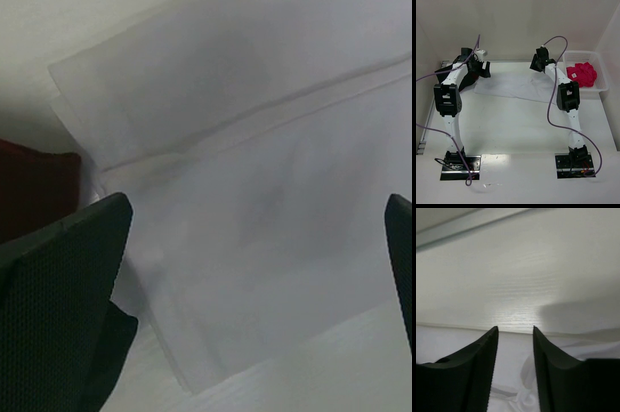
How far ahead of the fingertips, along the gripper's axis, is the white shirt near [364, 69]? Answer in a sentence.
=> Along where the gripper points, the separation between its tips and the white shirt near [364, 69] is 10 cm.
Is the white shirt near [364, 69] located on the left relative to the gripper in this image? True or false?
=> False
